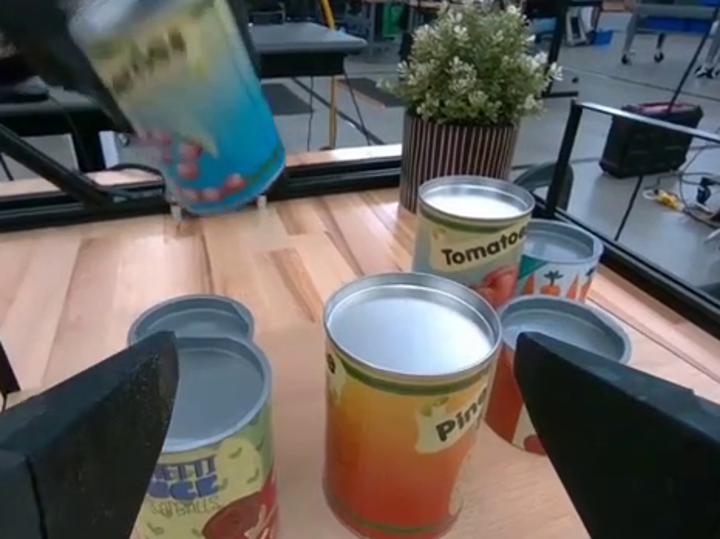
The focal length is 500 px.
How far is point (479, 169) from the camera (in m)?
0.56
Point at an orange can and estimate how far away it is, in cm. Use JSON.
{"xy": [411, 400], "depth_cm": 17.2}
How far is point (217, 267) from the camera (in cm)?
50.9
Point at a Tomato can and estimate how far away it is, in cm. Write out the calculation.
Position in the image: (475, 237)
Edges: (415, 225), (523, 248)
Span in pixels = √((523 − 415)² + (248 − 225)²) = 110 px
Physical span ≈ 6.2 cm
Depth = focal length × physical span / span in pixels = 500 × 6.2 / 110 = 28.2 cm
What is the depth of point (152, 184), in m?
0.66
